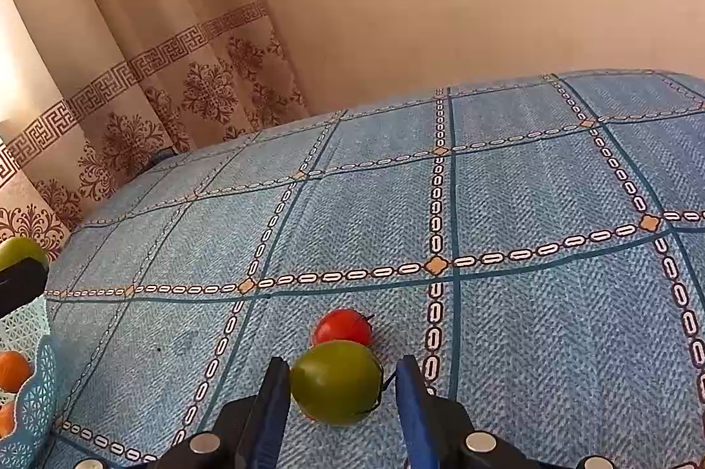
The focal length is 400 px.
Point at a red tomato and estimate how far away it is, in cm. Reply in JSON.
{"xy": [342, 325], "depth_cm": 18.1}
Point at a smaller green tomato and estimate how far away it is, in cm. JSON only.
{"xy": [337, 381], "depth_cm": 11.1}
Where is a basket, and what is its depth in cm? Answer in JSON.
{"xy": [44, 376], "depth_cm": 19.4}
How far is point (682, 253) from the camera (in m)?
0.146
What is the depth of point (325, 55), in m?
0.972
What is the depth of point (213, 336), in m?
0.238
